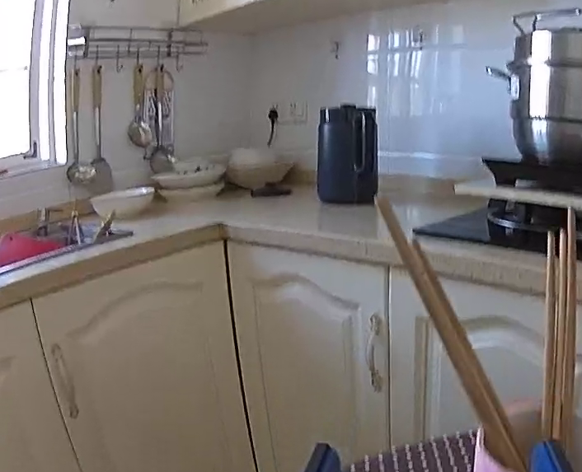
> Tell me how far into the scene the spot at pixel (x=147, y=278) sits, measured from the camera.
940 mm, roughly.
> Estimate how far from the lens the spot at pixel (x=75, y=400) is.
About 832 mm.
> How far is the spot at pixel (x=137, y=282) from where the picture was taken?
Roughly 923 mm.
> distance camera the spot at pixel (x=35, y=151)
About 1353 mm from the camera.
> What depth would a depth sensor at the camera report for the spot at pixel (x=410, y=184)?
About 1347 mm from the camera.
